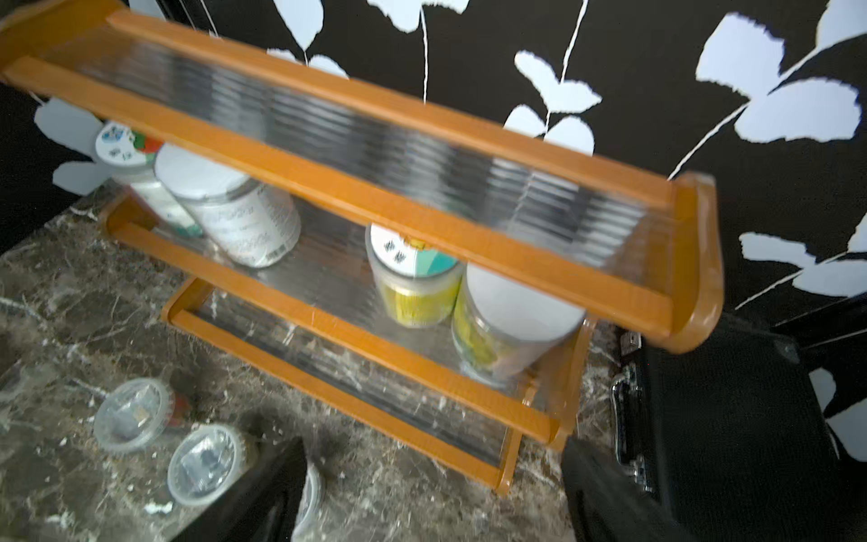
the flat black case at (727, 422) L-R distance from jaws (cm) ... 34 to the right
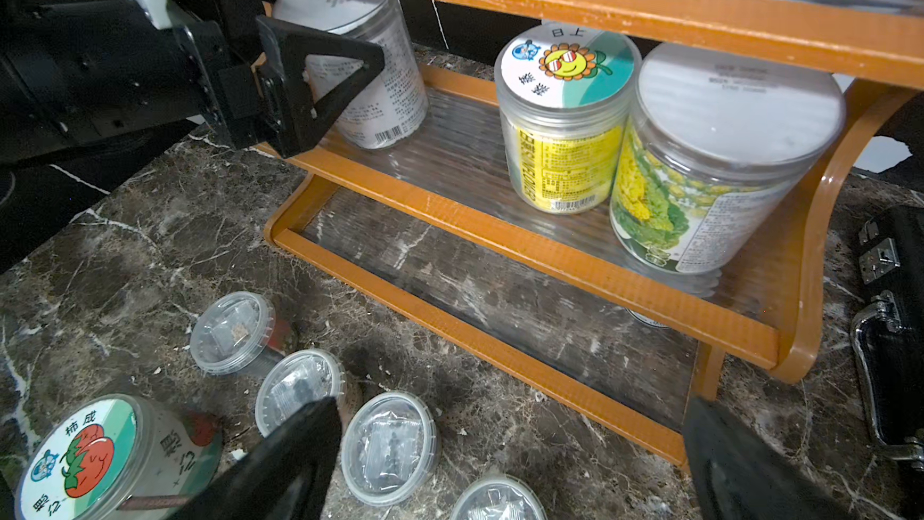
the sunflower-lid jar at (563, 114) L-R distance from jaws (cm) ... 3 to the right
